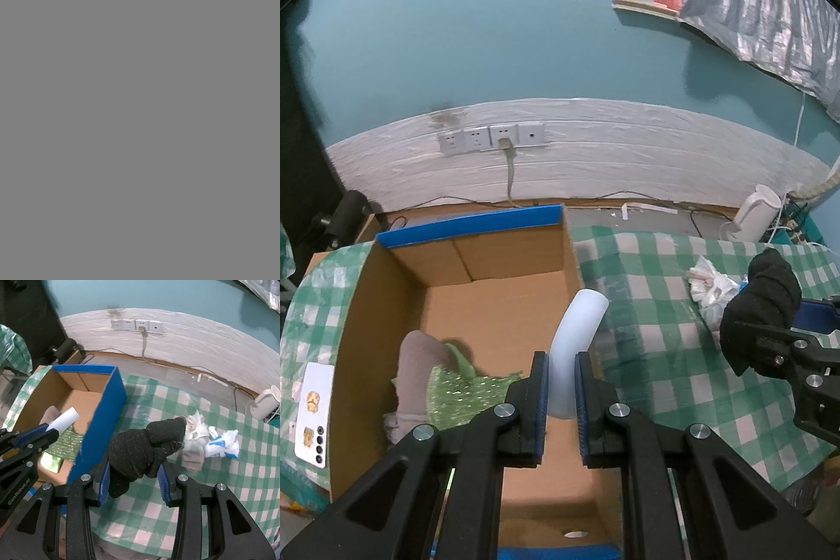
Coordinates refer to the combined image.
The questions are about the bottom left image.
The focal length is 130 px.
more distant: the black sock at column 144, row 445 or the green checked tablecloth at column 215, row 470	green checked tablecloth
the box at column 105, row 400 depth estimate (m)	0.240
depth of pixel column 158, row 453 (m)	0.100
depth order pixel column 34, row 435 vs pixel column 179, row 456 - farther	pixel column 179, row 456
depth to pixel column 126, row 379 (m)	0.374
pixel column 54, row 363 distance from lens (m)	0.877
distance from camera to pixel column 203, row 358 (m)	0.704
